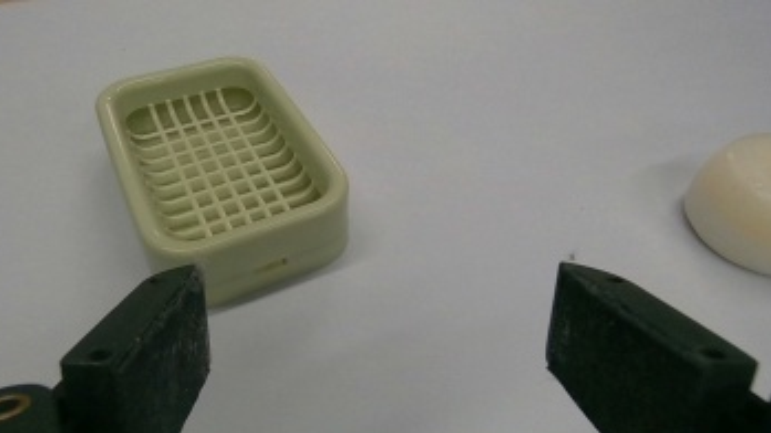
true width of the soap dish (inches) = 3
sensor-to-soap bar distance (inches) = 8
